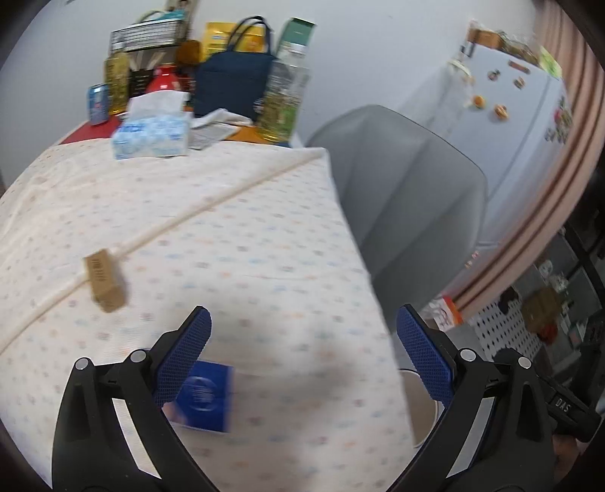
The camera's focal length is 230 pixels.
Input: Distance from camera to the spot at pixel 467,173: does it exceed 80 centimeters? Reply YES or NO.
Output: NO
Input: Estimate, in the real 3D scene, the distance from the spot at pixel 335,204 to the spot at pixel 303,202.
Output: 5.8 centimeters
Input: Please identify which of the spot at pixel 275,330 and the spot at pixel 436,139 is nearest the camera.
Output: The spot at pixel 275,330
